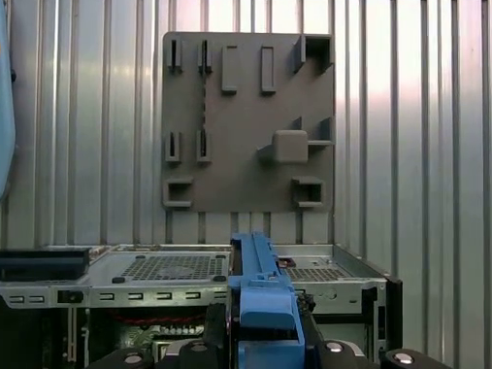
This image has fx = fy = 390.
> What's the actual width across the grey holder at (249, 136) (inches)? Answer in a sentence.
The estimated width of the grey holder at (249, 136) is 7.9 inches.
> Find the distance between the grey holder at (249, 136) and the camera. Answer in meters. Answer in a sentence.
From the lens, the grey holder at (249, 136) is about 0.463 meters away.
